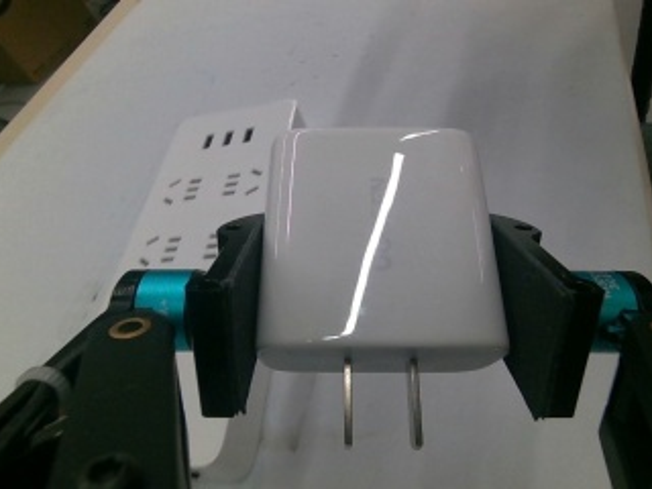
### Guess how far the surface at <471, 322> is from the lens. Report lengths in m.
0.084 m from the camera.

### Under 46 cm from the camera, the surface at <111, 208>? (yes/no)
Yes

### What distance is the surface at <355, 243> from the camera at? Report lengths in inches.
I'd estimate 3.7 in.

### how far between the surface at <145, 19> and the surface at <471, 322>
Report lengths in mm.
About 560 mm, straight-line.

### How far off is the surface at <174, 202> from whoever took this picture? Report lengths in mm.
I'd say 254 mm.

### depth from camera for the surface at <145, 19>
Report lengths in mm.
Looks like 510 mm.

